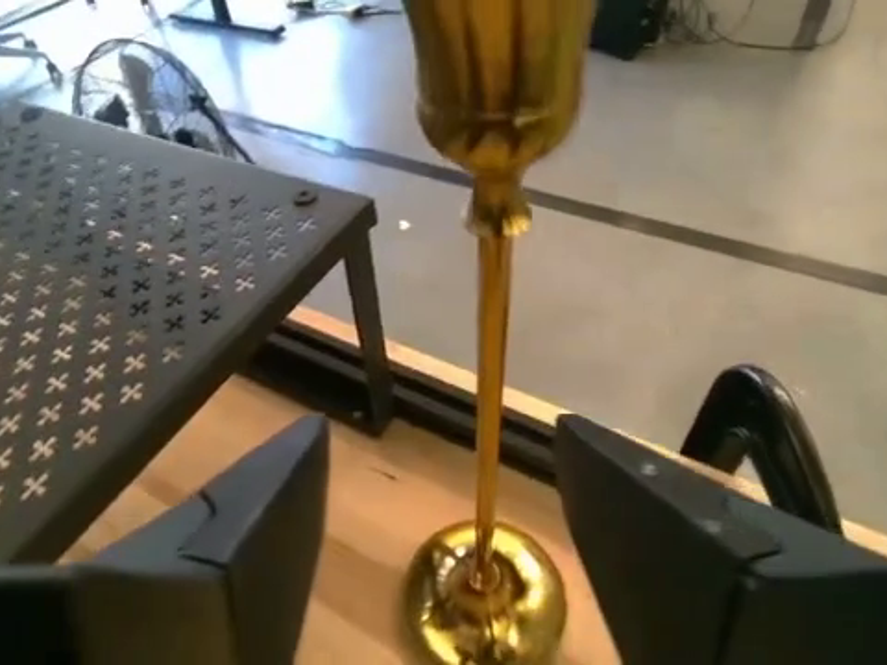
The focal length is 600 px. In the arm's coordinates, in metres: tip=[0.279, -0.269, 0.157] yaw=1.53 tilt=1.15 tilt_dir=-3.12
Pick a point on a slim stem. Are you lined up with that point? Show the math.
Slim stem: at (494, 372)
Where the gripper would land, going straight down: (461, 508)
Offset right in the image ~ 0.009 m
Offset up in the image ~ 0.016 m
Image right, in the arm's axes = (cos(yaw), sin(yaw)) = (cos(1.53), sin(1.53)) = (0.041, 0.999)
Image up, in the arm's axes = (-sin(yaw), cos(yaw)) = (-0.999, 0.041)
Move = offset right * image right + offset up * image up = 0.009 * (0.041, 0.999) + 0.016 * (-0.999, 0.041) = (-0.016, 0.010) m
New position = tip + move = (0.279, -0.269) + (-0.016, 0.010) = (0.263, -0.259) m
Length of the move = sqrt((-0.016)**2 + 0.010**2) = 0.019 m
Lined up (within 0.02 m)? 0.019 < 0.02, so yes
